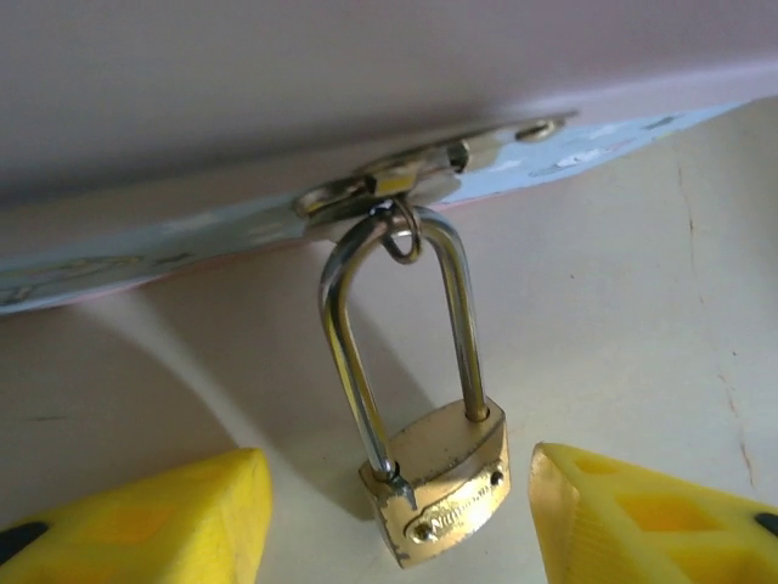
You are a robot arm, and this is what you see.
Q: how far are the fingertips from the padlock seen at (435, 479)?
11mm
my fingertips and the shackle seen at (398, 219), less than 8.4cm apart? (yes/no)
Yes
